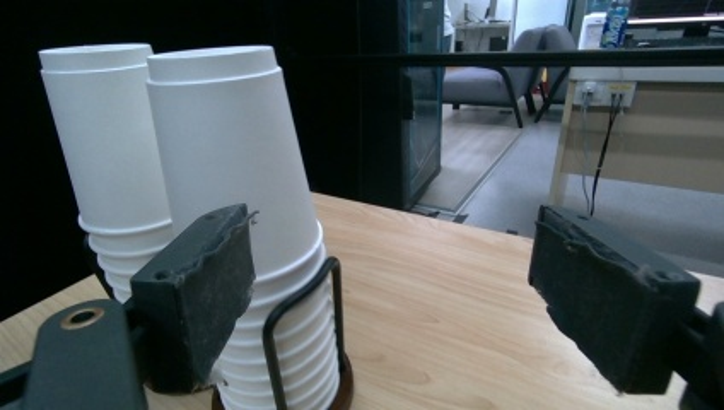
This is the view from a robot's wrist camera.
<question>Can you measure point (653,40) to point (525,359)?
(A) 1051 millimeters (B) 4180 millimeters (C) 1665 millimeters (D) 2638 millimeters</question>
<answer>C</answer>
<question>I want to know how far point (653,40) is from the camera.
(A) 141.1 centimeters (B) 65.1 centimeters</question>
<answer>A</answer>
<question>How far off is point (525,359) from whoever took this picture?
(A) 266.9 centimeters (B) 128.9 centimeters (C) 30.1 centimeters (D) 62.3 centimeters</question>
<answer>C</answer>
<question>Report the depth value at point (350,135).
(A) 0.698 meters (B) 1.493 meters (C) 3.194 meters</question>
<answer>B</answer>
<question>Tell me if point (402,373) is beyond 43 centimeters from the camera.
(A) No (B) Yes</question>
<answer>A</answer>
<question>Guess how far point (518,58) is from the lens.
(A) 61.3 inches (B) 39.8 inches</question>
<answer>B</answer>
